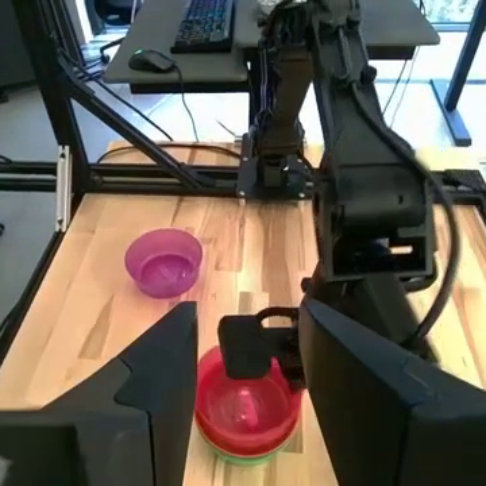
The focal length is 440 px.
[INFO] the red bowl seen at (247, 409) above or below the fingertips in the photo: below
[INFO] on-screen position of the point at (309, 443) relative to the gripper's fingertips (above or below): below
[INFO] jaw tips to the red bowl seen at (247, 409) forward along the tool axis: 30 cm
